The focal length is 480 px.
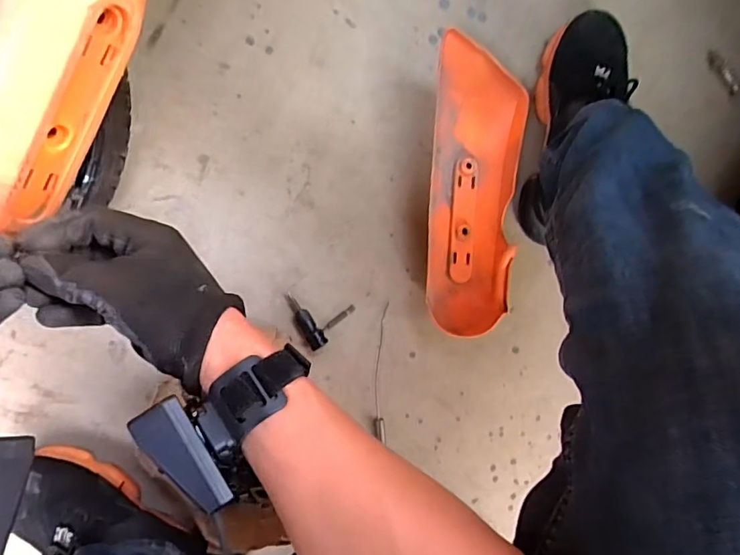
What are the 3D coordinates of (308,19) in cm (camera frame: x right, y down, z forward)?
(-7.4, -30.8, 57.8)

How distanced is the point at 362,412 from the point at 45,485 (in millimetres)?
342

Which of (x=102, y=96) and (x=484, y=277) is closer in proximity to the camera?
(x=102, y=96)

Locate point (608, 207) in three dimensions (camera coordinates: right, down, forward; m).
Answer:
(0.167, -0.049, 0.339)

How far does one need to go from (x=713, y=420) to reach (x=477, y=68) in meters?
0.46

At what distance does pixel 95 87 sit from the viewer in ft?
1.05

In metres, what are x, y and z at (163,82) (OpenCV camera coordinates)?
(-0.239, -0.226, 0.560)

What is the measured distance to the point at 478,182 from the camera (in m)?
0.60

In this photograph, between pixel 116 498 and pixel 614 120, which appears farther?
pixel 116 498

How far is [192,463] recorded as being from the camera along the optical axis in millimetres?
274

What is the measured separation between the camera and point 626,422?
223 mm

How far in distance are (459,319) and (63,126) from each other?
0.45 meters

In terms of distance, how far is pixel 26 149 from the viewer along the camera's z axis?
299 millimetres

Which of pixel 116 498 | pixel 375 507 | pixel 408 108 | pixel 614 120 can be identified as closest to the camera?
pixel 375 507

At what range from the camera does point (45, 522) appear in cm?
49.4

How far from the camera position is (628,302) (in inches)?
10.26

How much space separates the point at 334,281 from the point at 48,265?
33.7cm

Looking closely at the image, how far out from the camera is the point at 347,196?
1.938 ft

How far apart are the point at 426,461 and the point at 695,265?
43.6 centimetres

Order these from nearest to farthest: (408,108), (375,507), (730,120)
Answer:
(375,507), (408,108), (730,120)

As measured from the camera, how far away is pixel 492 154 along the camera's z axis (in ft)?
1.92

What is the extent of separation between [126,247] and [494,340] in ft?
1.49

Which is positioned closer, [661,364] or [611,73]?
[661,364]
